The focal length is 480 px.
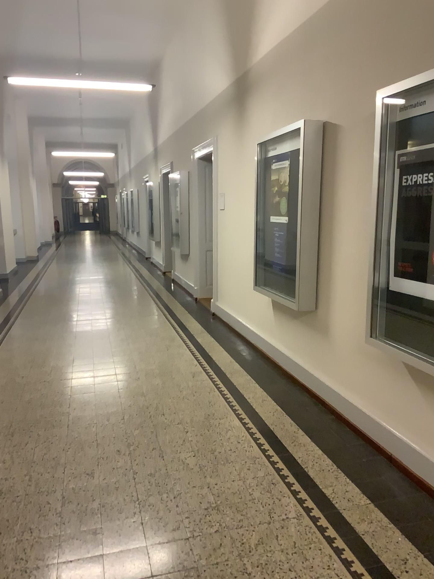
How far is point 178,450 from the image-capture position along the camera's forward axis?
10.2ft

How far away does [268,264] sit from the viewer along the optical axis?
180 inches

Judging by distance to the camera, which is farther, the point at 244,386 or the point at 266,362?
the point at 266,362

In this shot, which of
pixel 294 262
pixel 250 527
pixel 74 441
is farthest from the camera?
pixel 294 262

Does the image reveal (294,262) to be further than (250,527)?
Yes

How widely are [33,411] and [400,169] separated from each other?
3080mm

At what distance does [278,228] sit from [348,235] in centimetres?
105

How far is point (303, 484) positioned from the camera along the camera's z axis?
107 inches

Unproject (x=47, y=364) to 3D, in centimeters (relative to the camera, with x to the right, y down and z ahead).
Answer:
(-167, 80, 475)

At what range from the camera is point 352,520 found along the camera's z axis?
2387mm

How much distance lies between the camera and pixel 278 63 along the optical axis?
4.48 m

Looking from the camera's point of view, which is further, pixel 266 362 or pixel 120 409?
pixel 266 362

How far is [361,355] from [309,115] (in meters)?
1.91

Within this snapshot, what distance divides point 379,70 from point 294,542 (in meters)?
2.69

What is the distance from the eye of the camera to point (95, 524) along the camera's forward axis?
2.39 m

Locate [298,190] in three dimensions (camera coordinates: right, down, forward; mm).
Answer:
(677, -766, 3947)

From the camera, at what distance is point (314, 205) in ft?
12.3

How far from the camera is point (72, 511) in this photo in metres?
2.49

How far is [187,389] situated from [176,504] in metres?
1.61

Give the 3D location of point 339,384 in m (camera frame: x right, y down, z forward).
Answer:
(0.92, 0.76, 3.60)

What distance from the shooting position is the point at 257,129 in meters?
4.84

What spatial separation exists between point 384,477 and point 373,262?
1292 millimetres

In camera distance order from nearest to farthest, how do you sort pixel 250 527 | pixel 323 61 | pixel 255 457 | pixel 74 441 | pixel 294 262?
pixel 250 527 → pixel 255 457 → pixel 74 441 → pixel 323 61 → pixel 294 262
